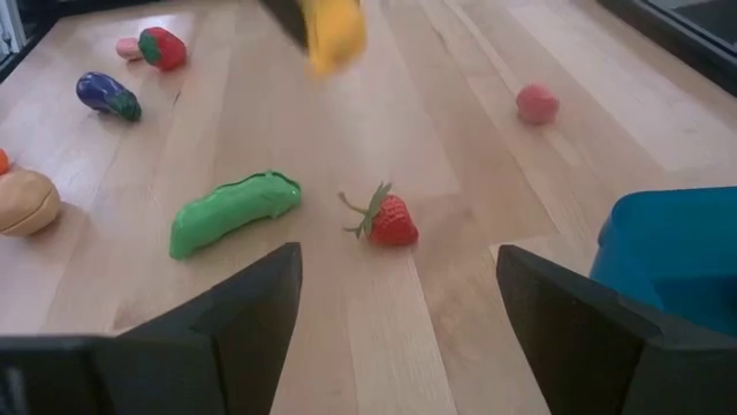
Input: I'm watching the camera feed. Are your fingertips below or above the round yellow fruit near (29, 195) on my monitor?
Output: Below
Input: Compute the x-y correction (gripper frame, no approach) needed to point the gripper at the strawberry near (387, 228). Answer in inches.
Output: 0.1 in right, 1.6 in down
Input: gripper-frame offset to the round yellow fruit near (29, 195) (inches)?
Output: 10.0 in left, 1.3 in down, 6.1 in forward
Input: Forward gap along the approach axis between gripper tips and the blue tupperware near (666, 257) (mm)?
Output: 81 mm
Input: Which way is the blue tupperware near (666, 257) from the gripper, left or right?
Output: Right
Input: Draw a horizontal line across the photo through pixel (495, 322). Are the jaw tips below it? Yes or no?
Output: No
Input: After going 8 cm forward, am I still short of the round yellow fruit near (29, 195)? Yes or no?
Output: Yes
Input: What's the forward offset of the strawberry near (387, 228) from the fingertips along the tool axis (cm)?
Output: 11.7 cm
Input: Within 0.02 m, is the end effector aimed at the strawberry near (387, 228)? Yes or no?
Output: No
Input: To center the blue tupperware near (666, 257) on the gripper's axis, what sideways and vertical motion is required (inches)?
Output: 5.9 in right, 1.6 in down
